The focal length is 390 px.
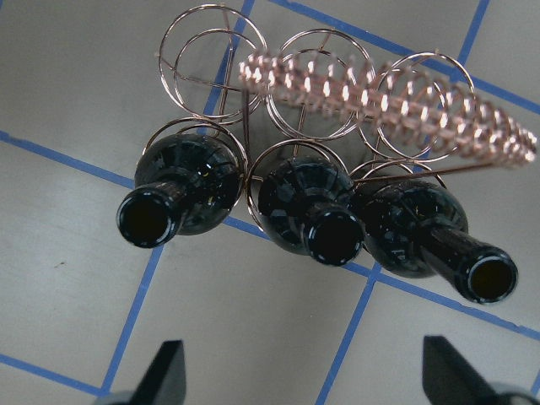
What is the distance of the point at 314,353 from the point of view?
1.476 feet

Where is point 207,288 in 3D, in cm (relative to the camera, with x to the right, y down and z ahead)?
(-7.6, 9.9, 43.8)

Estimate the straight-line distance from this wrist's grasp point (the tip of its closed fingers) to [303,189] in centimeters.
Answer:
11.8

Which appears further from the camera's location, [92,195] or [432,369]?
[92,195]

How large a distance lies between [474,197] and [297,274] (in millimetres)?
217

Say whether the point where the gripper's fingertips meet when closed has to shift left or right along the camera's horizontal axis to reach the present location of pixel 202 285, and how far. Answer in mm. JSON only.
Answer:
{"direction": "left", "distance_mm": 92}

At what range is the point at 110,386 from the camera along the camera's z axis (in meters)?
0.45

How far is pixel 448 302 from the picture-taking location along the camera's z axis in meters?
0.45

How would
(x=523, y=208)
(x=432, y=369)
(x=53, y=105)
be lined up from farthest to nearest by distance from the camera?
(x=523, y=208), (x=53, y=105), (x=432, y=369)

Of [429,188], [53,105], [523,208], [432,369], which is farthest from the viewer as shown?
[523,208]

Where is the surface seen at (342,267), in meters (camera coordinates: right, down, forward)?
(0.077, 0.076, 0.441)

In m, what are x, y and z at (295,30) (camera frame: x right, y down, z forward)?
(0.022, -0.180, 0.414)

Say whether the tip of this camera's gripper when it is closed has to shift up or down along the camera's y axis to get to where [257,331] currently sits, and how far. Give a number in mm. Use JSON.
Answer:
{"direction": "down", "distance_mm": 90}

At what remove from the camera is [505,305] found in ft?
1.48

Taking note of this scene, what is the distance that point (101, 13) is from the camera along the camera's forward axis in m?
0.41

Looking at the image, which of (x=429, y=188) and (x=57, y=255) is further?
(x=57, y=255)

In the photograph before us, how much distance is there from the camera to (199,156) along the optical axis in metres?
0.25

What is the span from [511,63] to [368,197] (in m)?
0.26

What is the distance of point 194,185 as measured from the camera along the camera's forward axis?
0.736ft

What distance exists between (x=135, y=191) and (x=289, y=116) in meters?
0.27

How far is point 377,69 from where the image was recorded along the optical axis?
0.42m

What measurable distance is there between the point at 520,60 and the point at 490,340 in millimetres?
320

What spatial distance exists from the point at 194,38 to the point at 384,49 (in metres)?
0.20

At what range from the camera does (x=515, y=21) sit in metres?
0.42

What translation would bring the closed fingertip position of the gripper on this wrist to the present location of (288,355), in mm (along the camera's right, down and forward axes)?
(4, 119, 289)

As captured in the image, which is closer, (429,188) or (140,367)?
(429,188)

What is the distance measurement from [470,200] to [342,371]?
245 millimetres
